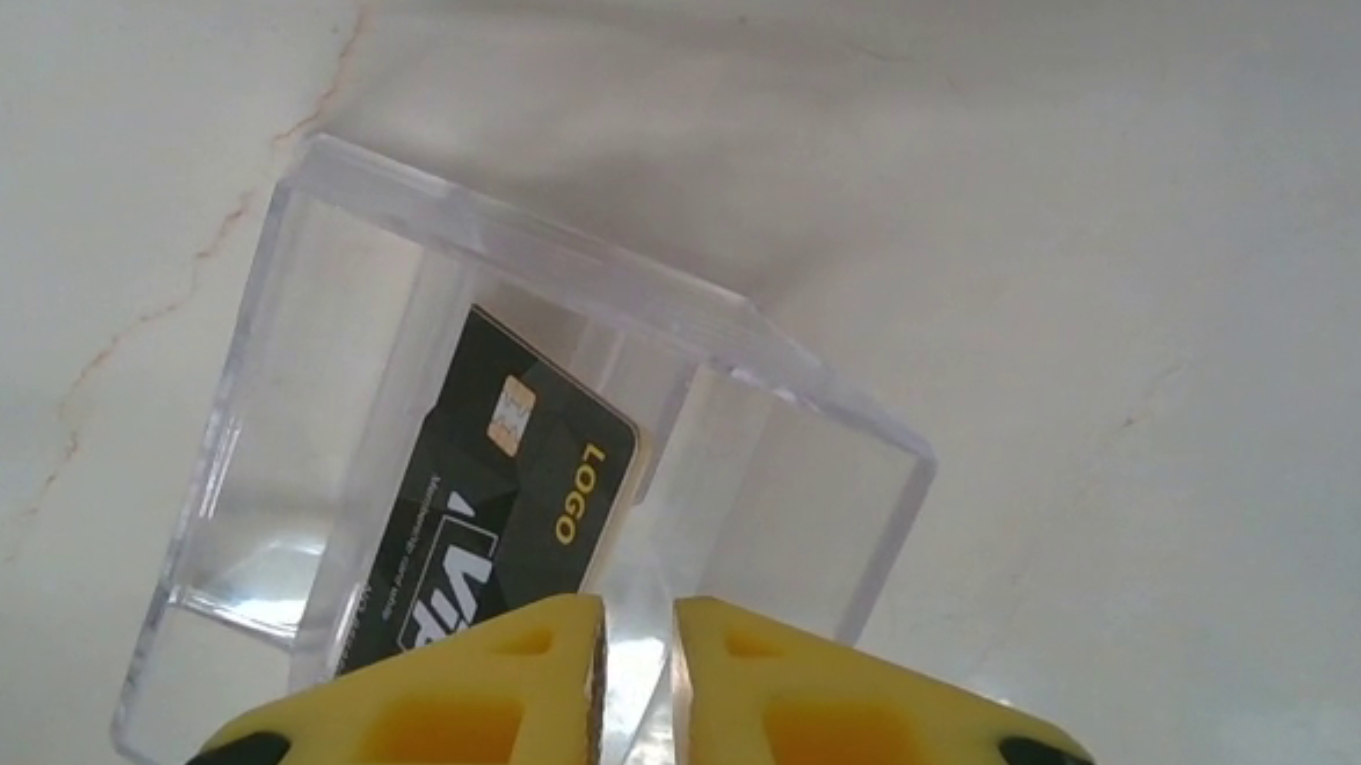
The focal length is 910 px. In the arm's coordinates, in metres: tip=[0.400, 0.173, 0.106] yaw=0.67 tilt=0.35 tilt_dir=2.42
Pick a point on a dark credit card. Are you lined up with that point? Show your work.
Dark credit card: at (520, 462)
Where the gripper would land: (666, 433)
Gap right in the picture: about -0.022 m
Gap up in the picture: about 0.003 m
Picture right, in the arm's axes = (cos(yaw), sin(yaw)) = (cos(0.67), sin(0.67)) = (0.784, 0.621)
Picture up, in the arm's axes = (-sin(yaw), cos(yaw)) = (-0.621, 0.784)
Move = gap right * picture right + gap up * picture up = -0.022 * (0.784, 0.621) + 0.003 * (-0.621, 0.784) = (-0.019, -0.011) m
Target = tip + move = (0.400, 0.173) + (-0.019, -0.011) = (0.381, 0.162) m
Distance to move = sqrt((-0.019)^2 + (-0.011)^2) = 0.022 m
Lined up (within 0.02 m)? 0.022 >= 0.02, so no
